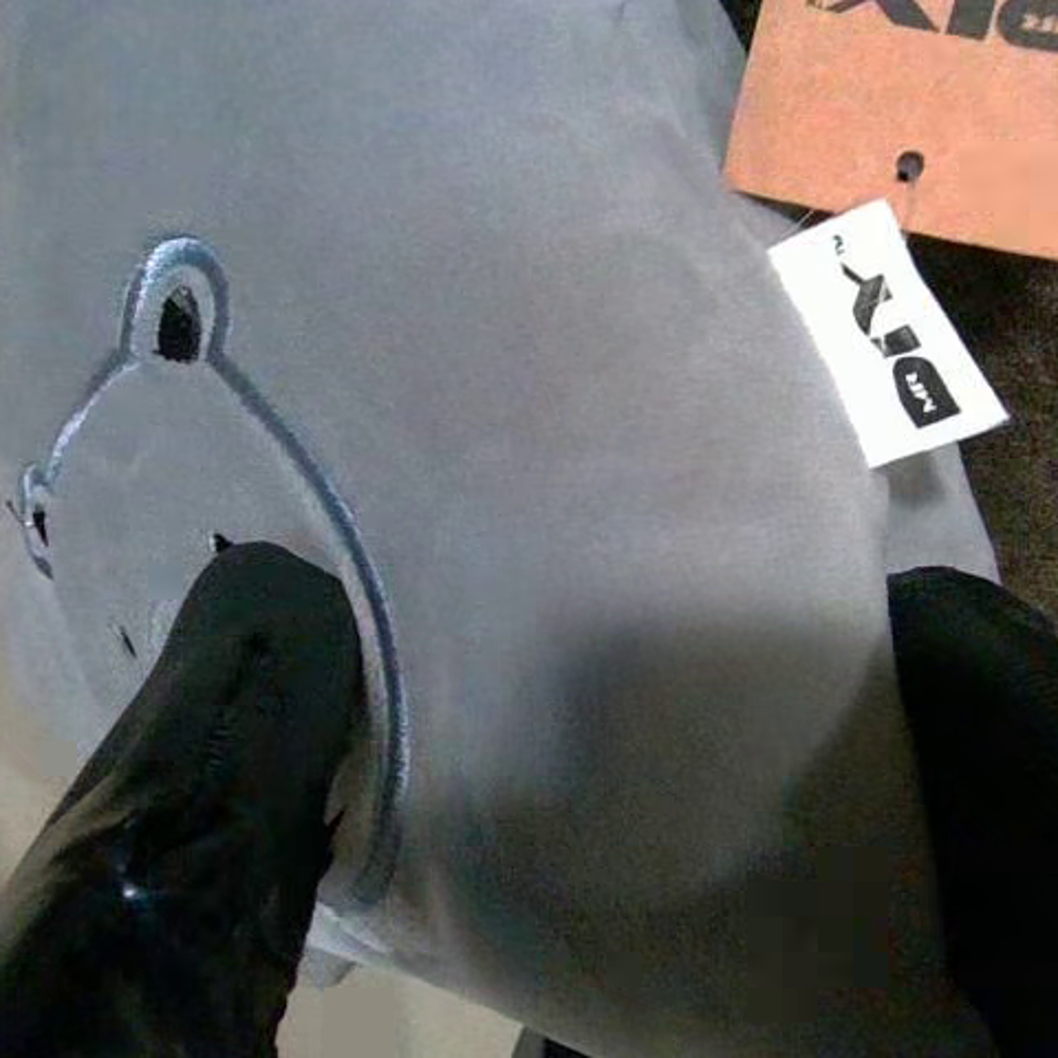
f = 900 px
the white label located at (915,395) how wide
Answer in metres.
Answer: 0.012
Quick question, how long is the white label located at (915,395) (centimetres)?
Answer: 2.5
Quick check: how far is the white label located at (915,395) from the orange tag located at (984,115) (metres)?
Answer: 0.030
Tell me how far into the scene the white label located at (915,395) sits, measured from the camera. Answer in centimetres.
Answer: 8.9
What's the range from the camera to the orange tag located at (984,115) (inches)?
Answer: 3.6
